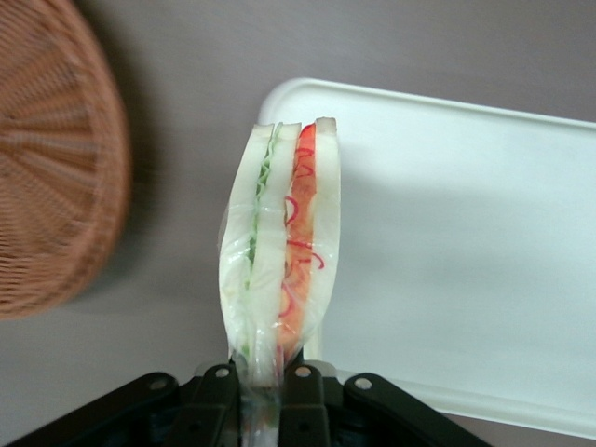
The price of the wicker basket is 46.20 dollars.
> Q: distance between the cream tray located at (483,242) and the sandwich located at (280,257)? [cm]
It comes to 21.3 centimeters.
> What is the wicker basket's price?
The wicker basket's price is 46.20 dollars.
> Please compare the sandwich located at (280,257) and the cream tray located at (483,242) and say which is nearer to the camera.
The sandwich is nearer the lens.
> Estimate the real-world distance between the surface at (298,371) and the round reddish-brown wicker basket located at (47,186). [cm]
Roughly 28.4 centimeters in a straight line.
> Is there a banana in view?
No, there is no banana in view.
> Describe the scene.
A black gripper holds a sandwich in clear plastic wrapping above a grey surface. A white rectangular tray lies on the right, and part of a round brown wicker basket shows on the left.
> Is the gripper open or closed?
Closed on the wrapped item.
